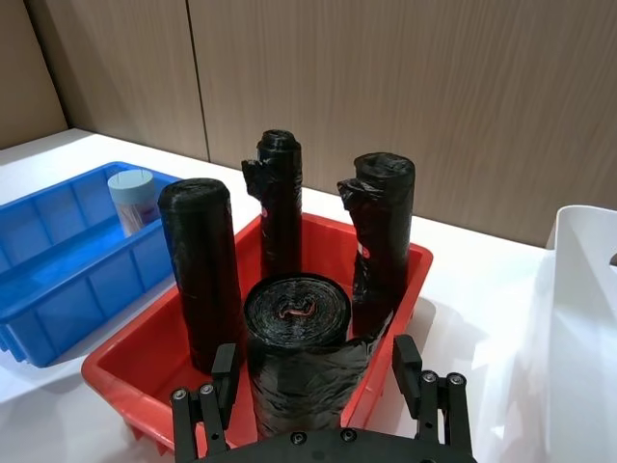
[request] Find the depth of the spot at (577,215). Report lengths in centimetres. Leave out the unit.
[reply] 32.9
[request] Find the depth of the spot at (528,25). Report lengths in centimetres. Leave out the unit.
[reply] 37.5
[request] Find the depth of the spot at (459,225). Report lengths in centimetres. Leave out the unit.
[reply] 51.6
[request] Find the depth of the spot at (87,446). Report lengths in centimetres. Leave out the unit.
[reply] 26.7
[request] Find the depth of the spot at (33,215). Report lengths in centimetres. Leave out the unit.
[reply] 42.3
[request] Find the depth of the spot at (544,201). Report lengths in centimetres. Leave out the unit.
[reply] 44.9
